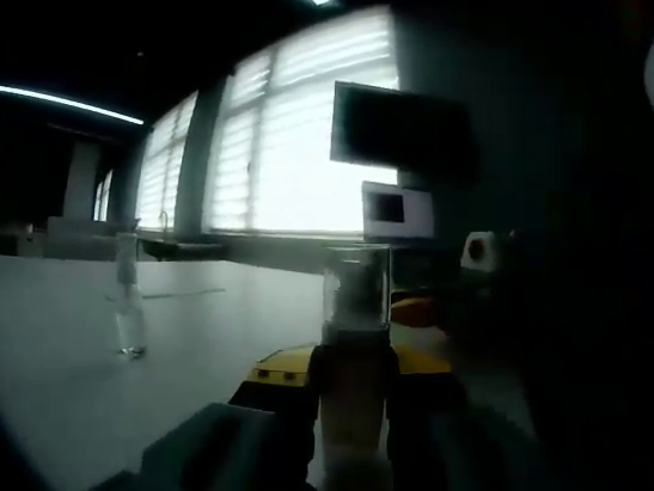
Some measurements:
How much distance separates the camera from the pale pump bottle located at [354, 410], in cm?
9.9 centimeters.
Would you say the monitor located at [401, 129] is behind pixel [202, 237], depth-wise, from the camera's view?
No.
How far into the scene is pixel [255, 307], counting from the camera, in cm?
45.2 centimeters.
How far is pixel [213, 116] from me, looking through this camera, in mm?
2275 millimeters.
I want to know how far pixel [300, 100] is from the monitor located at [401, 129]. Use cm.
112.5 centimeters.
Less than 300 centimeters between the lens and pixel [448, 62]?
Yes.
